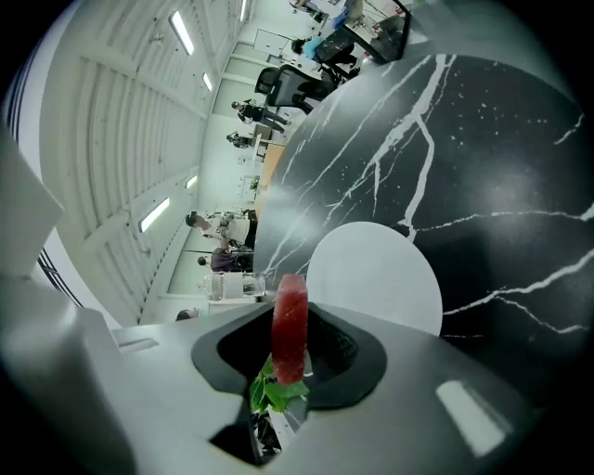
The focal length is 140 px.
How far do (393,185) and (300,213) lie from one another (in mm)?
169

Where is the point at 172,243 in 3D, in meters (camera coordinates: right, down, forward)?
(-3.950, 0.283, 3.689)

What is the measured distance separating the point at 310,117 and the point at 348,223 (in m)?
0.248

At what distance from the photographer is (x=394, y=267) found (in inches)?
3.72

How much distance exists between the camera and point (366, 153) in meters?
0.130

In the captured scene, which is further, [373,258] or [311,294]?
[311,294]

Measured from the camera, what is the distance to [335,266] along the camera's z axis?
0.504ft

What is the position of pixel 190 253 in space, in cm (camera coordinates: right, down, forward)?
(-341.2, 62.4, 398.8)

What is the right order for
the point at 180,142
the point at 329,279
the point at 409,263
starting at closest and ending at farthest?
the point at 409,263 → the point at 329,279 → the point at 180,142

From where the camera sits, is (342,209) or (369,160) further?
(342,209)

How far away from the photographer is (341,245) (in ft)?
0.485

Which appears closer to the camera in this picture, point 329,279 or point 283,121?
point 329,279

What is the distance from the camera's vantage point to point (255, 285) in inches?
16.15

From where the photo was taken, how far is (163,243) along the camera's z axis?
312.6cm

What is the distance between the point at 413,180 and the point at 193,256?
516.7cm

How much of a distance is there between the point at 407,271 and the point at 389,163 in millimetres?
95

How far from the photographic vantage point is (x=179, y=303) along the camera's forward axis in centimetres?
246.5

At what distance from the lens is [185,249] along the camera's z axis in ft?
13.157

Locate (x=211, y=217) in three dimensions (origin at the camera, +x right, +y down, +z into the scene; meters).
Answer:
(-1.207, -0.250, 1.853)

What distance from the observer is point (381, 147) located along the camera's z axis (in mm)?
113

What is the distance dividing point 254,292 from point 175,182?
477.8 cm

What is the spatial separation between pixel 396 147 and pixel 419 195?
5.1 cm

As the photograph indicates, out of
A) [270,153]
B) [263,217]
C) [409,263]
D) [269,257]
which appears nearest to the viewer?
[409,263]
